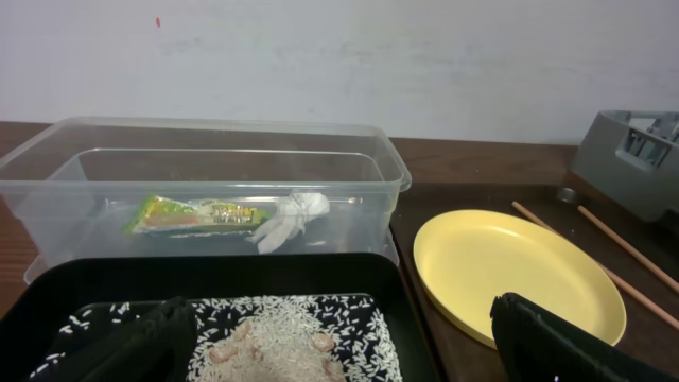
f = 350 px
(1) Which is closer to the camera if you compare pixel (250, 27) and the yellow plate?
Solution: The yellow plate.
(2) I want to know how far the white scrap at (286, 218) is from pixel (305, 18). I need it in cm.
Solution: 35.8 centimeters.
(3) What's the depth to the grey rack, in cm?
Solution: 47.5 centimeters.
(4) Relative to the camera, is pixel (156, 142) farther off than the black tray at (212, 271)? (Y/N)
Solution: Y.
